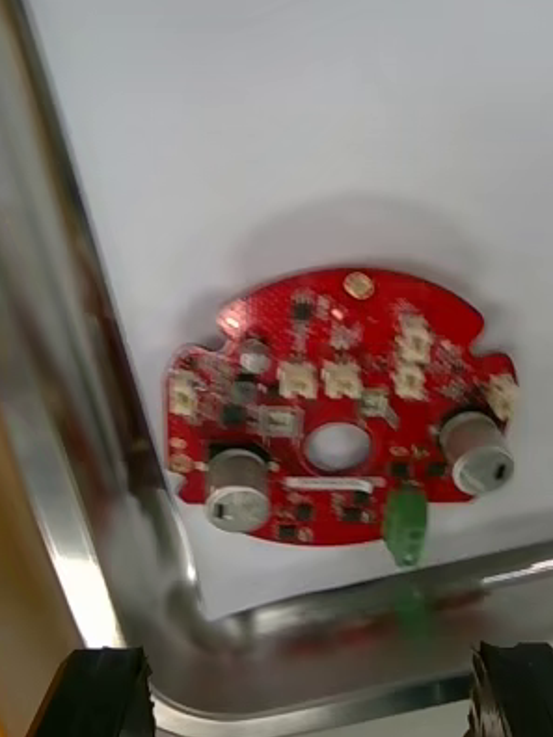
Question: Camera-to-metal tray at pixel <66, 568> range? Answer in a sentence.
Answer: From the lens, the metal tray at pixel <66, 568> is about 0.183 m away.

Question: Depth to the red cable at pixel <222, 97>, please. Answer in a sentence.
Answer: I don't see the red cable anywhere in the frame.

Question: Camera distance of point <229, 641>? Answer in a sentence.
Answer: From the lens, point <229, 641> is about 0.219 m away.

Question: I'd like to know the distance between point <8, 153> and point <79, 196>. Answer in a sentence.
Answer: Going straight from point <8, 153> to point <79, 196> covers 0.020 m.

